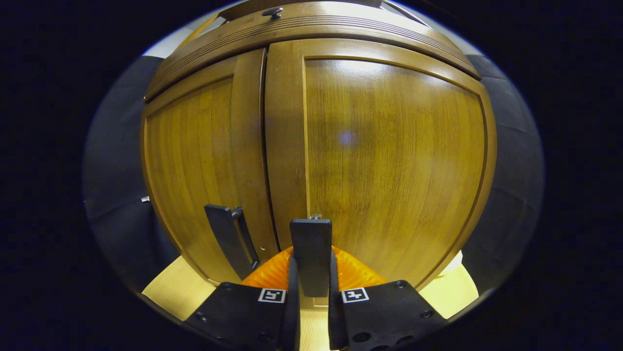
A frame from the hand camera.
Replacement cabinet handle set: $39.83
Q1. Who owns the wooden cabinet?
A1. Can't tell from the photo

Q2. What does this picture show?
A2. A wide, round fisheye view shows a black gripper with orange parts in front of a wooden cabinet with two doors and dark handles.

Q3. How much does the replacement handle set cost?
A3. $39.83

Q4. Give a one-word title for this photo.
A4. Cabinet

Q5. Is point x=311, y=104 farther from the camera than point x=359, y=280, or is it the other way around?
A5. Point x=311, y=104.

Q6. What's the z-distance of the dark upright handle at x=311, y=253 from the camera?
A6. 101 mm.

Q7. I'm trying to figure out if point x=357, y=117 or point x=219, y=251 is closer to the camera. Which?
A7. Point x=357, y=117.

